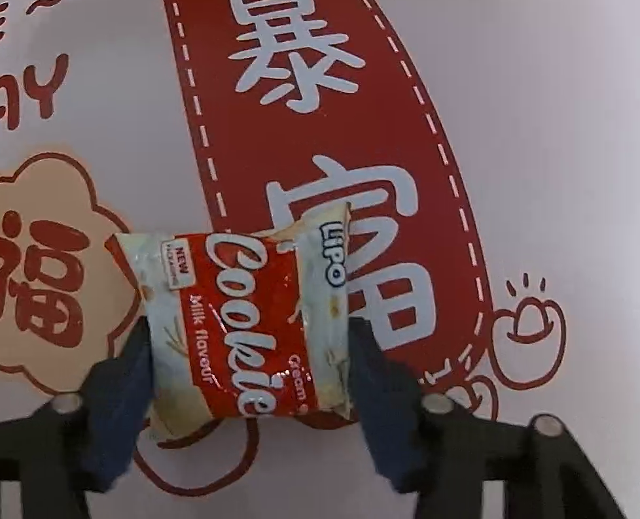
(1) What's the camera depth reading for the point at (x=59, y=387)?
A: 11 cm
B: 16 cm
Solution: A
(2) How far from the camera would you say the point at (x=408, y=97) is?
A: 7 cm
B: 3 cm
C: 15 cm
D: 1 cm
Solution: C
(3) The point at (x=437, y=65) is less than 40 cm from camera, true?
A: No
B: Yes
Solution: B
